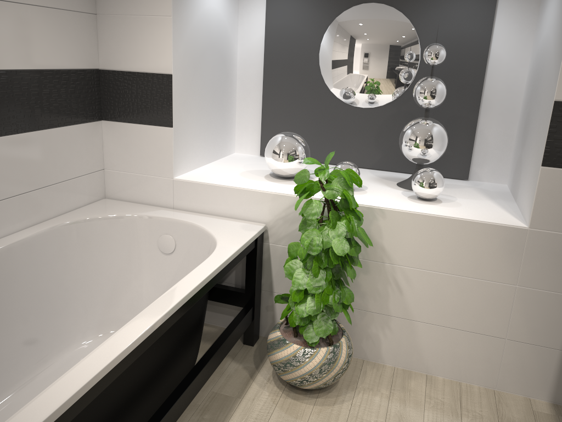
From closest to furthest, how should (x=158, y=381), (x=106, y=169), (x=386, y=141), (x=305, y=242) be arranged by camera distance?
1. (x=158, y=381)
2. (x=305, y=242)
3. (x=106, y=169)
4. (x=386, y=141)

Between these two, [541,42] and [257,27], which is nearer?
[541,42]

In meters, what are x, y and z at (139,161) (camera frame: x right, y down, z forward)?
(-0.79, -0.19, 2.72)

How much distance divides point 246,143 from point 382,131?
37.4 inches

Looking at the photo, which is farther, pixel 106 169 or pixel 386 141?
pixel 386 141

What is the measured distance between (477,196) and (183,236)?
1582mm

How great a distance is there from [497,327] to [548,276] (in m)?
0.34

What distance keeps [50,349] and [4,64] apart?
1336 millimetres

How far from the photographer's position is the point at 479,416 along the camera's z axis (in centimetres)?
220

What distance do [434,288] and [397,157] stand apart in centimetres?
99

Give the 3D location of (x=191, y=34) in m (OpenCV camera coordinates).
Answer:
(-0.49, -0.87, 2.66)

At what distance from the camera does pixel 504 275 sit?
2.24m

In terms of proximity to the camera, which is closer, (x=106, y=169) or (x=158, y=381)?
(x=158, y=381)

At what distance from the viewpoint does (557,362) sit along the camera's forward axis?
2261 millimetres

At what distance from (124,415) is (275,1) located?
247 cm

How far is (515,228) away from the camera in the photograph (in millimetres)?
2177

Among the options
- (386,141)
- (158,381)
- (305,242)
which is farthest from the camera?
(386,141)

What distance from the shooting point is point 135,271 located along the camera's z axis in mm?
2638

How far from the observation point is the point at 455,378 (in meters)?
2.44

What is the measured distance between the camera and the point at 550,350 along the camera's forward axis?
7.41ft

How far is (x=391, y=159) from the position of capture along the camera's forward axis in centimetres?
309

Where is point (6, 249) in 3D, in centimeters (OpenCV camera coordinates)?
(-119, 24, 211)

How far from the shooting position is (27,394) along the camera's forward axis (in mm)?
2138
